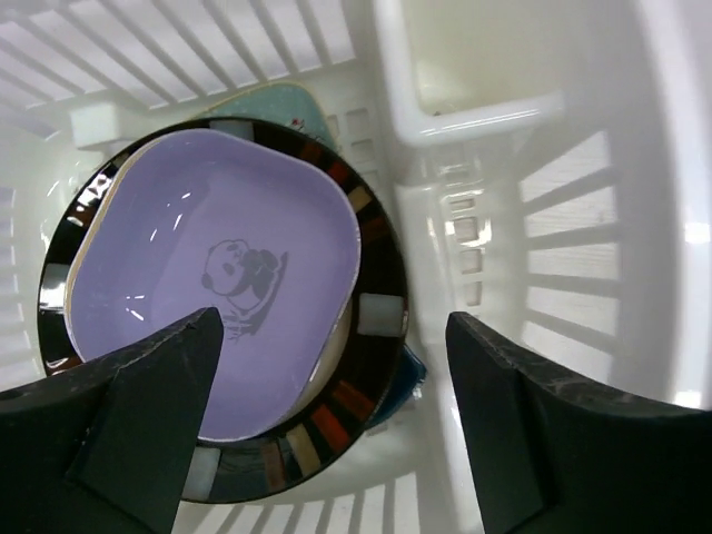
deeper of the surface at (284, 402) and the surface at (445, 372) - the surface at (445, 372)
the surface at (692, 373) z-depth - 13.3 cm
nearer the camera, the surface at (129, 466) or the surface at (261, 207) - the surface at (129, 466)
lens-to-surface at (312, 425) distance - 24.6 cm
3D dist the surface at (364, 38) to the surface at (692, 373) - 23.1 cm
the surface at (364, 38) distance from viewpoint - 25.7 cm
